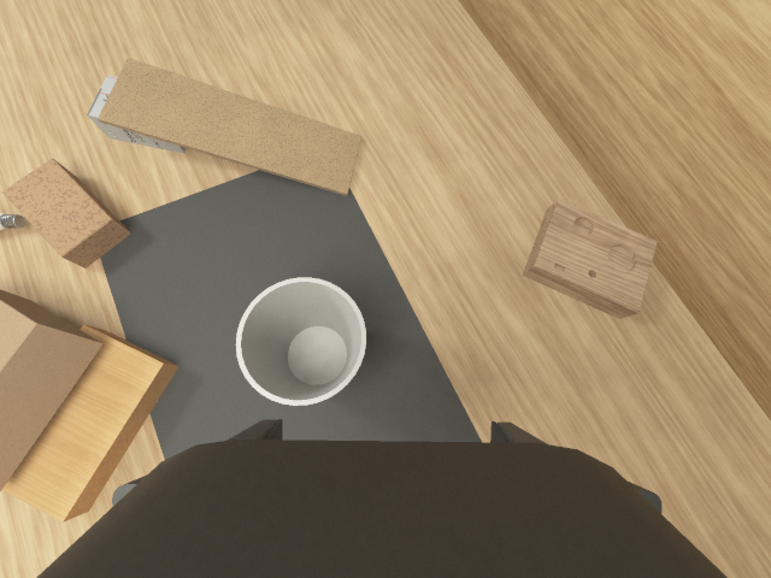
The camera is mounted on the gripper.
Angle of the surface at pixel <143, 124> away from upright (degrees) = 80
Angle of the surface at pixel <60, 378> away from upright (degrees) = 20
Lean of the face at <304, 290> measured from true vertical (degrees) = 8
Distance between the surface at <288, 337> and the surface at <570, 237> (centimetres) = 26.5
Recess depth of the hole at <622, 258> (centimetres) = 0.5
